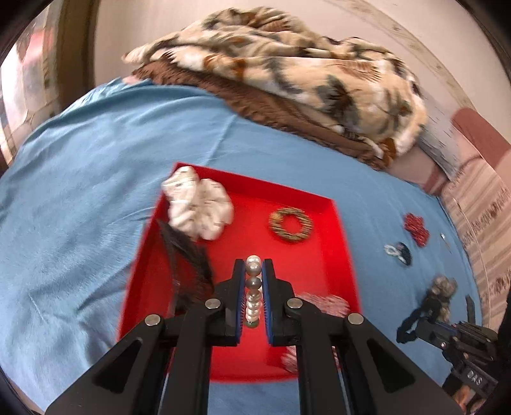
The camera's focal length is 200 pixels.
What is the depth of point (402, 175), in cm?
55.8
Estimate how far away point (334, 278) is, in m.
0.23
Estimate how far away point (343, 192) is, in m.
0.37
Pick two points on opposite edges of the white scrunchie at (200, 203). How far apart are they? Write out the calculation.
Actual size ≈ 8.8 cm
Edges: (161, 183), (227, 225)
Size in pixels = √((227 - 161)² + (225 - 183)²) = 78 px
